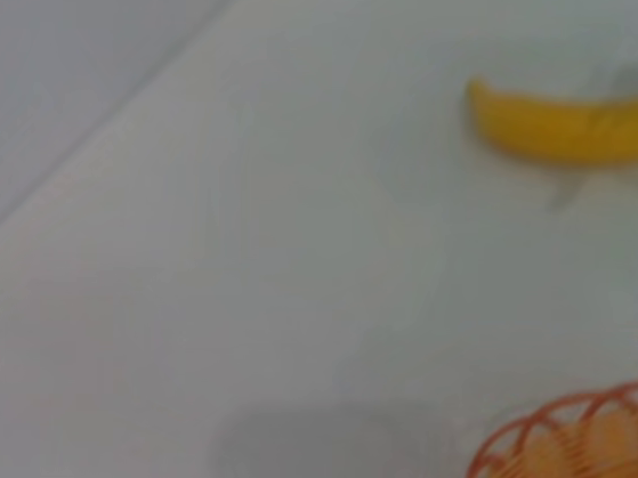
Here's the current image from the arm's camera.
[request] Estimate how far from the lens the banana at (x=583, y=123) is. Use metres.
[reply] 0.441 metres.
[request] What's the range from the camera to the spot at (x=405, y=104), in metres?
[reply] 0.519 metres.
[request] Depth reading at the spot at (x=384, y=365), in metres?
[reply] 0.369 metres.
